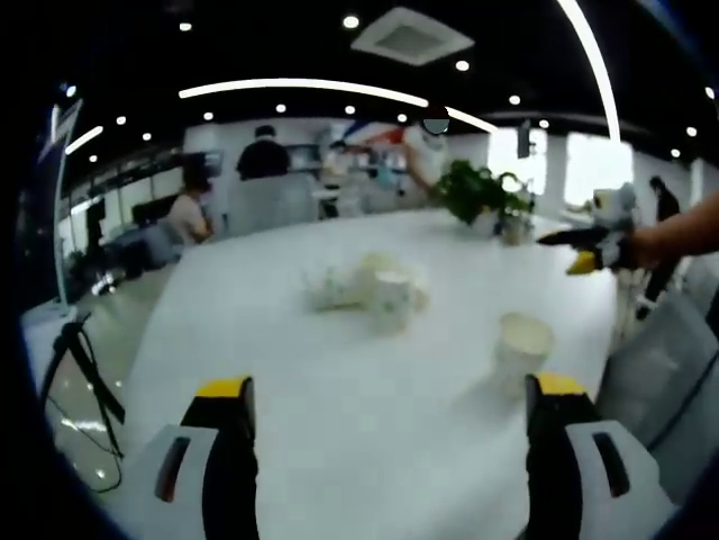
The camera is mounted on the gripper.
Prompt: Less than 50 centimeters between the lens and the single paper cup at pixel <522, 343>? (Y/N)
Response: Y

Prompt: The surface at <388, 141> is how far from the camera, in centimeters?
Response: 526.4 centimeters

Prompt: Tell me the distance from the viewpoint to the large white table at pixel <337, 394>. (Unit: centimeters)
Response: 24.3 centimeters

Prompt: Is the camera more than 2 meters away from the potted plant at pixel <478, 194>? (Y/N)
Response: N

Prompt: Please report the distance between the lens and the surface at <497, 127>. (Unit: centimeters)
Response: 463.1 centimeters

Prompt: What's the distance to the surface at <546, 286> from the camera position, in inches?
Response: 19.2 inches

